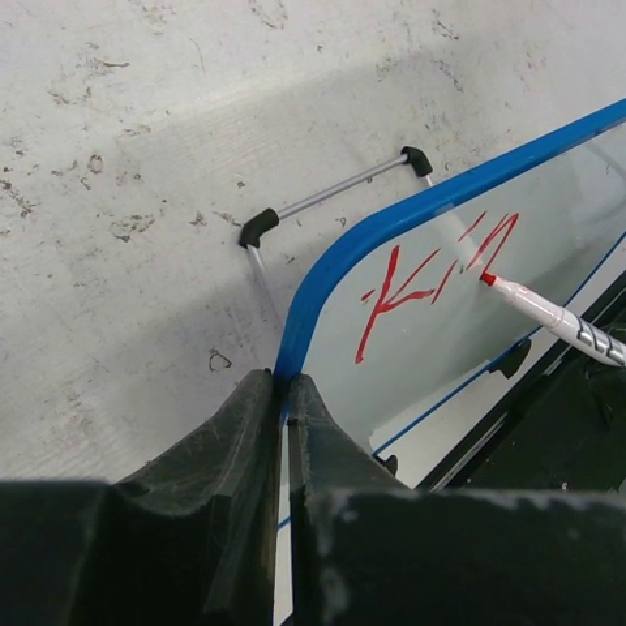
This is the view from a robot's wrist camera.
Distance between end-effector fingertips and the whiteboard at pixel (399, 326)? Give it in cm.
4.7
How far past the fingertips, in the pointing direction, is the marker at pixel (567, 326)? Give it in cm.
4.8
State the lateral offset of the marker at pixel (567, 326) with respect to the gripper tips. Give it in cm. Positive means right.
+10.2
